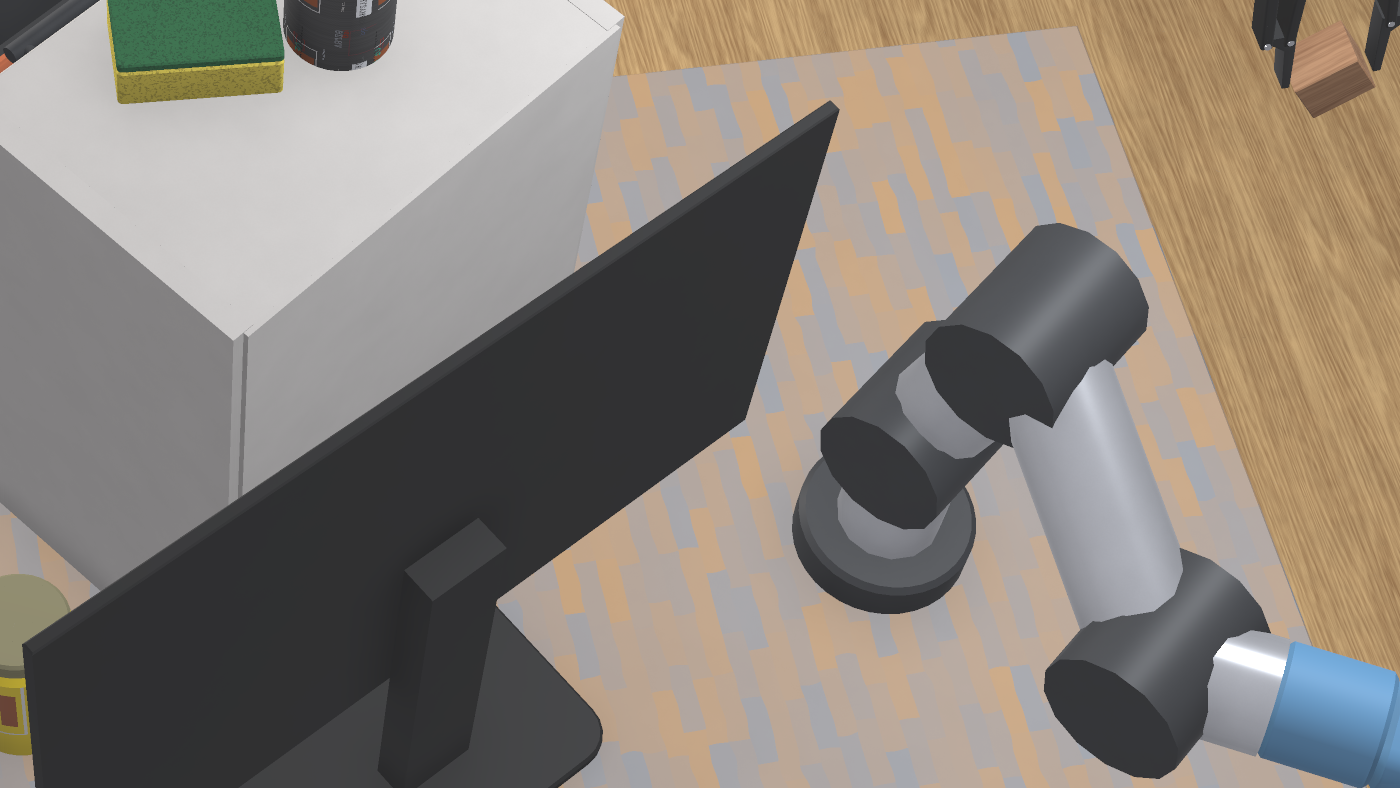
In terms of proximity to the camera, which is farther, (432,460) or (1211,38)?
(1211,38)

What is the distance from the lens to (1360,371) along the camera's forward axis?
332.6 centimetres

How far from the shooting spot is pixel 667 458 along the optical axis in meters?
1.92

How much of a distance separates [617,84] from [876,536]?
1.452 feet

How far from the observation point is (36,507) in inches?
77.97

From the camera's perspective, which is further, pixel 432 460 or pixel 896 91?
pixel 896 91

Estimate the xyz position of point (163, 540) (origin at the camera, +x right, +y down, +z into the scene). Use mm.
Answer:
(-327, 89, 1864)

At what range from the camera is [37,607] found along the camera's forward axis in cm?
185.2

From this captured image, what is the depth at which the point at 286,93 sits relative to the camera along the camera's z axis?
1.70 metres

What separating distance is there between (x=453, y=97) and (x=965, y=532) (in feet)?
1.80

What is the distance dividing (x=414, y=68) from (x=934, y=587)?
0.56m

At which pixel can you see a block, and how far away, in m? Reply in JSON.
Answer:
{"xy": [1329, 70], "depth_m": 1.954}

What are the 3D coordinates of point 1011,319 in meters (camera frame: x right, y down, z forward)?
(0.182, -0.043, 1.784)

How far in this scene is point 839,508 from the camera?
2.07 meters

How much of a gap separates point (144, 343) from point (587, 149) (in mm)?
308

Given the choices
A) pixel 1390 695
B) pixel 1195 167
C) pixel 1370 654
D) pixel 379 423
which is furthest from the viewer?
pixel 1195 167

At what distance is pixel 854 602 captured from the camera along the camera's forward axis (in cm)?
206.4

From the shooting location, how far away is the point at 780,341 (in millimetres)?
2179
